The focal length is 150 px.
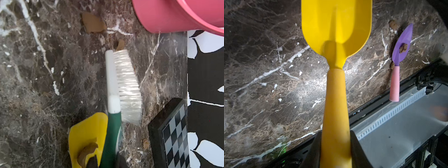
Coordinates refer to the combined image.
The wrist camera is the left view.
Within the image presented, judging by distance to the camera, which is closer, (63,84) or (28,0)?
(28,0)

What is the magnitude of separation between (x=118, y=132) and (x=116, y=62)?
0.073m

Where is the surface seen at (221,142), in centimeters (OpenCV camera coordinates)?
(36.1, 17.9, 51.2)

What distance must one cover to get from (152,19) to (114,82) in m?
0.194

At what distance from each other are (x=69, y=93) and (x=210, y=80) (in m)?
0.490

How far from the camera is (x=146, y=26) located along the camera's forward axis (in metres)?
0.297

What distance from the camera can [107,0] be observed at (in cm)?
23.5

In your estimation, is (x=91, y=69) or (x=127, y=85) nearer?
(x=127, y=85)

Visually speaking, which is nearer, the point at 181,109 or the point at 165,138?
the point at 165,138

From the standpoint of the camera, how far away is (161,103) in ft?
1.279

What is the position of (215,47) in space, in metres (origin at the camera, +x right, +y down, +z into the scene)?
(0.326, -0.110, 0.479)

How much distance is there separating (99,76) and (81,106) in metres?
0.053

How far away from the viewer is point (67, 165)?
203 mm

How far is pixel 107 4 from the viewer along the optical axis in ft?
0.765

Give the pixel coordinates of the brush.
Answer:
[113, 89]

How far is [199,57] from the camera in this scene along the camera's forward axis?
51.3 cm

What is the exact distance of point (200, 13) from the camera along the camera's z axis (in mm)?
217

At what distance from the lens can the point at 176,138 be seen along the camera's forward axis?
15.47 inches
